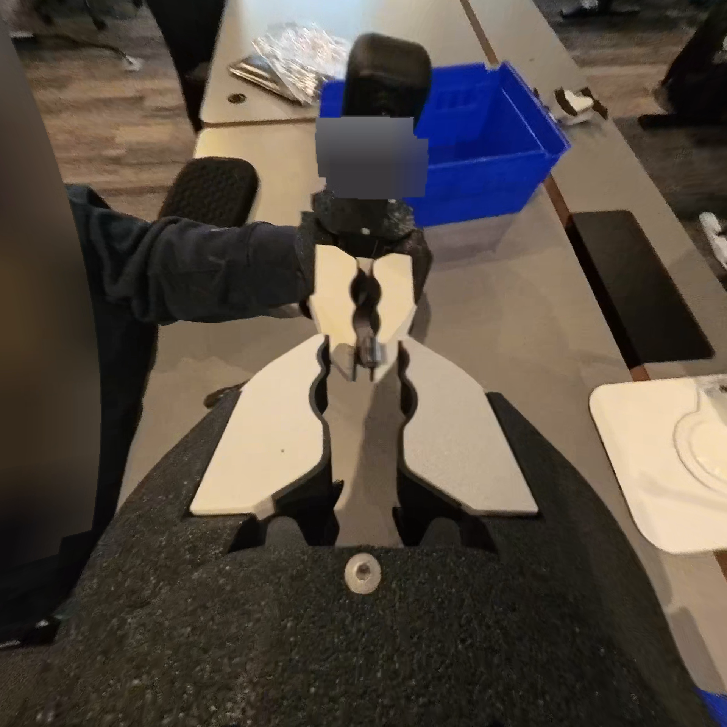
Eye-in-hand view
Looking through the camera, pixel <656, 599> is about 0.049 m away.
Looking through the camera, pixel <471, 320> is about 0.396 m away.
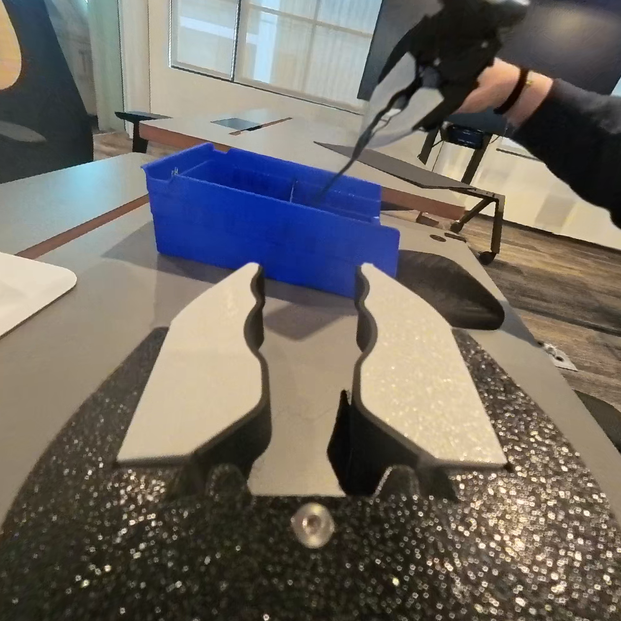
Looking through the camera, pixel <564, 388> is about 0.365 m away.
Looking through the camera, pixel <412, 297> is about 0.106 m away.
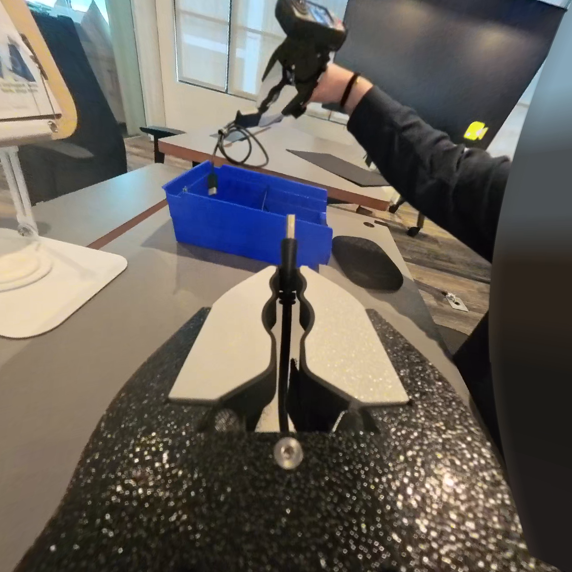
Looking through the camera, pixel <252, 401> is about 0.070 m away.
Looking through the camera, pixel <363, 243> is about 0.570 m away.
